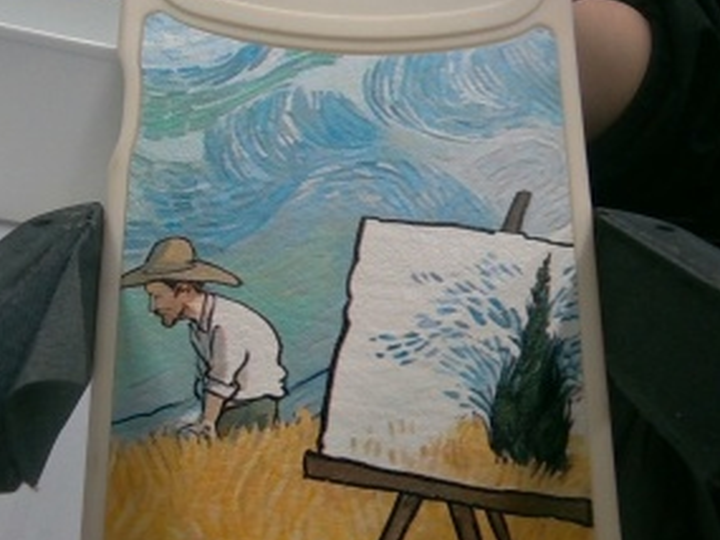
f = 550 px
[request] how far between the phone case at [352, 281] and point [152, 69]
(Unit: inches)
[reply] Approx. 1.9 in
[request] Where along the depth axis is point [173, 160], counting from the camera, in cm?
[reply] Approx. 8.5 cm
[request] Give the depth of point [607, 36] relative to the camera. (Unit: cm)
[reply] Approx. 26.7 cm
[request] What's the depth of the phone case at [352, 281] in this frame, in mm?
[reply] Approx. 83 mm
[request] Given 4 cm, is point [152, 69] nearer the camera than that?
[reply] No
